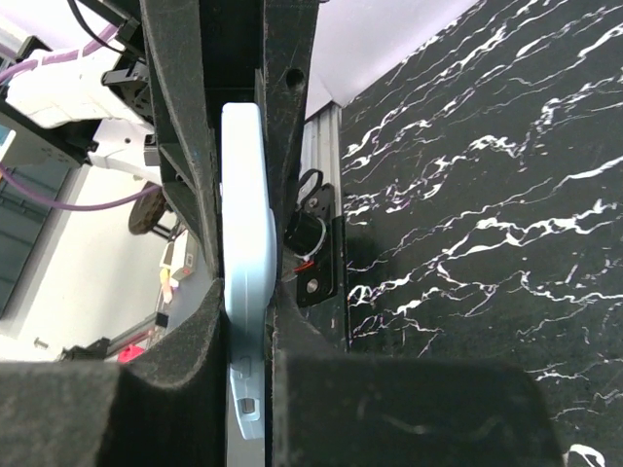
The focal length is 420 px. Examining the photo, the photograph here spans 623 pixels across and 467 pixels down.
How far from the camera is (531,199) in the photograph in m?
0.422

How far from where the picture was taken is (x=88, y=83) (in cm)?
33.5

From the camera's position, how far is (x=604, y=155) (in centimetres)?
39.2

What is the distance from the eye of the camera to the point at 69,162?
48.9cm

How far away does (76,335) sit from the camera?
218.6cm

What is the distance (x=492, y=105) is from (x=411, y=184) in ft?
0.414

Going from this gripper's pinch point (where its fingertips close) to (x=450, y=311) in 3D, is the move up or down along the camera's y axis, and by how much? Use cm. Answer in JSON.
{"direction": "down", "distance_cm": 5.9}

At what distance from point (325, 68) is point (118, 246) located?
2119 millimetres

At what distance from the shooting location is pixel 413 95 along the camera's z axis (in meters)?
0.624

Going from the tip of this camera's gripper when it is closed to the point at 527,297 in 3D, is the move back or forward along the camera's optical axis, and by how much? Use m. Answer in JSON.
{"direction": "forward", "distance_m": 0.236}

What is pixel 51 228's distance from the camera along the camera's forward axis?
2.280 meters

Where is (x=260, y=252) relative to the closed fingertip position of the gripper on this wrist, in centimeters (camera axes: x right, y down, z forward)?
(0.9, -1.5, -4.7)

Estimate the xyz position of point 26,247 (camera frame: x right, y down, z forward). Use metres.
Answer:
(-1.593, 0.079, 2.216)

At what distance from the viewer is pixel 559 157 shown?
0.420m

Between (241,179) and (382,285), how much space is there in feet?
1.365

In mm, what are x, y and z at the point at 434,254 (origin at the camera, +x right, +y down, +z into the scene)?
(133, 23, 474)

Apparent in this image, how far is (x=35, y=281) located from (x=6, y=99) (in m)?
2.195

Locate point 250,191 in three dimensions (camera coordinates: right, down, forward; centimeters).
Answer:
(-1.6, -1.1, 10.8)

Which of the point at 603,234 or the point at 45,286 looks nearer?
the point at 603,234

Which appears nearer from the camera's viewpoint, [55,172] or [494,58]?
[494,58]

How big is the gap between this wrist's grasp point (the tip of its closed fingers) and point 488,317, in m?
0.316

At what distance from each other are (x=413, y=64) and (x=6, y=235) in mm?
2393

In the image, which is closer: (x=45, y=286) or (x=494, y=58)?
(x=494, y=58)

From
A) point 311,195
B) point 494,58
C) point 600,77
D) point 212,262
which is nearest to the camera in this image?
point 212,262

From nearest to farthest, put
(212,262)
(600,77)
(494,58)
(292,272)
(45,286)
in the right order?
(212,262) < (600,77) < (494,58) < (292,272) < (45,286)

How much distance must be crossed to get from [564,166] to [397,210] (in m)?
0.186

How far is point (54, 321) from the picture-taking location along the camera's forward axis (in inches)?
85.09
